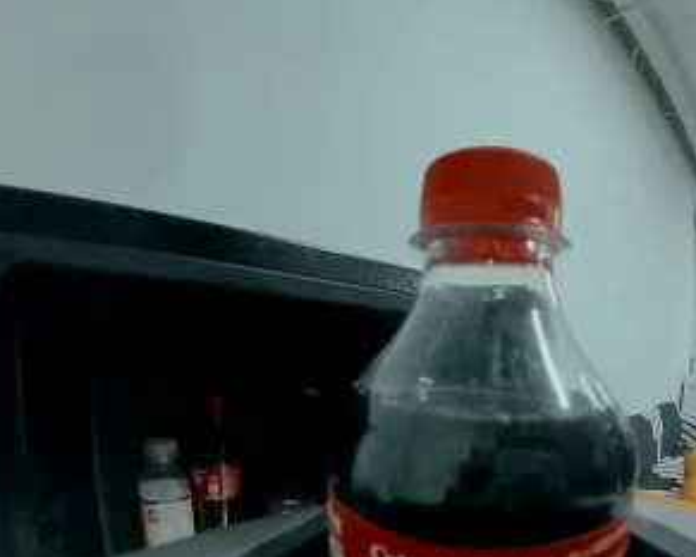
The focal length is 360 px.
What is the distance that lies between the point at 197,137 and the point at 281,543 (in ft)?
2.108

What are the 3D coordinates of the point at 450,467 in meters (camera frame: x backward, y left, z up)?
(-0.054, -0.016, -0.032)

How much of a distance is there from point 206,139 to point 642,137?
215.4cm

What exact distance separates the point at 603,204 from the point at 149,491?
66.04 inches

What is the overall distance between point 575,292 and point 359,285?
1.199 m

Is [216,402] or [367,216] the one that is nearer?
[216,402]

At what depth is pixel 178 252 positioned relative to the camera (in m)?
0.193

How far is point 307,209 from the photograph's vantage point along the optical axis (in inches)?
27.38

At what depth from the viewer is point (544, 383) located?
0.058 metres

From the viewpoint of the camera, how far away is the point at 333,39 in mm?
727

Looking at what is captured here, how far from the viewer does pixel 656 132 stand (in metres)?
1.720

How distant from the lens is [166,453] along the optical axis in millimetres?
407

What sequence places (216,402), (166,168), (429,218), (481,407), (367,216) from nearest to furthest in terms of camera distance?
1. (481,407)
2. (429,218)
3. (216,402)
4. (166,168)
5. (367,216)

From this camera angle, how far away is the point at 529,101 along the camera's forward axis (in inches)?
40.83

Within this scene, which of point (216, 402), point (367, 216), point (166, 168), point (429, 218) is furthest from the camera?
point (367, 216)

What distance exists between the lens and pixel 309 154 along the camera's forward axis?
0.702m

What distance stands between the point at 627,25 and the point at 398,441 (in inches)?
95.11

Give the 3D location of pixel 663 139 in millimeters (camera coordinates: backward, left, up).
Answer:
(-1793, -2018, 1061)

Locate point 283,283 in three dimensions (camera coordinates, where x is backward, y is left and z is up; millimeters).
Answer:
(-219, 37, -2)

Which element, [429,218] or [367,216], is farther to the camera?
[367,216]

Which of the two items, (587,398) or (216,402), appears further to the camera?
(216,402)

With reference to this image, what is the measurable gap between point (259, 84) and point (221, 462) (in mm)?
606

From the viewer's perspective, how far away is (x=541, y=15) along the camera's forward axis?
1.115 meters
